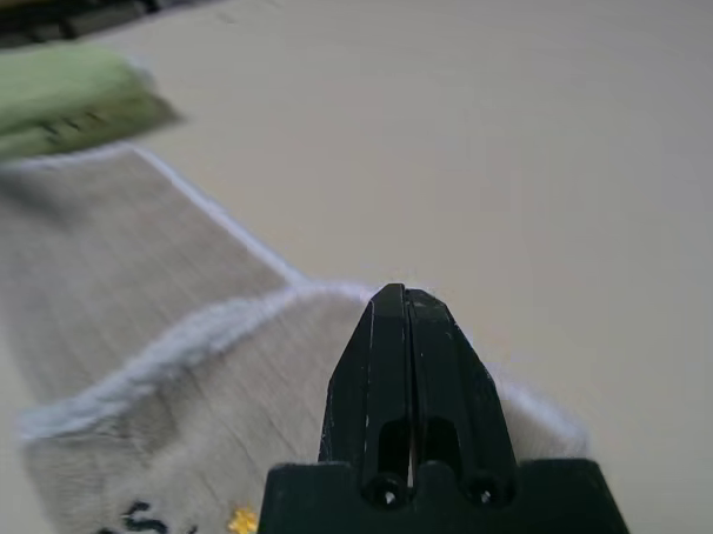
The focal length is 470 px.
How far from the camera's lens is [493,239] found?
0.238m

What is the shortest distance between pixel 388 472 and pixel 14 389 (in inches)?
7.39

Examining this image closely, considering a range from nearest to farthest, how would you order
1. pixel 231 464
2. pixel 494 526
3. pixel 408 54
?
pixel 494 526
pixel 231 464
pixel 408 54

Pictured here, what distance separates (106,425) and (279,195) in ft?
0.513

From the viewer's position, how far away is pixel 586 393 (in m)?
0.171

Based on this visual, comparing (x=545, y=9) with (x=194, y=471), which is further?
(x=545, y=9)

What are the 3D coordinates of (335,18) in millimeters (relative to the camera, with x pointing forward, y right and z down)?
(548, -24, -296)

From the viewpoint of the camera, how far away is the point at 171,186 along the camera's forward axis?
289 mm

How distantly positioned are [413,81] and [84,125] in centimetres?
26.8

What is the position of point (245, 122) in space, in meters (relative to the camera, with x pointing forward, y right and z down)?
(0.353, -0.084, -0.110)

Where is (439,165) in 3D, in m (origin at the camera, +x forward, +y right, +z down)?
(0.293, 0.053, -0.064)

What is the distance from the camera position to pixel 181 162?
0.312 metres

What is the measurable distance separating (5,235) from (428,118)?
0.925ft

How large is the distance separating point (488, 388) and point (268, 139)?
0.938 ft

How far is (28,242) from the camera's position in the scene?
256 mm

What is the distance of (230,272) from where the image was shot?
0.226 meters

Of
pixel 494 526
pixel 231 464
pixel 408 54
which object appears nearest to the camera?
pixel 494 526

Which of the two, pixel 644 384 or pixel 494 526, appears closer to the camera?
pixel 494 526

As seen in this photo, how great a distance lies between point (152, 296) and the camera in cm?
21.8

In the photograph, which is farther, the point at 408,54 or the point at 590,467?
the point at 408,54

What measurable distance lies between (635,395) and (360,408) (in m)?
0.137

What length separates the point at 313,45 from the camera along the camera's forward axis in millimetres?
478

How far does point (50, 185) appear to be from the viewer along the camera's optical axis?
299mm
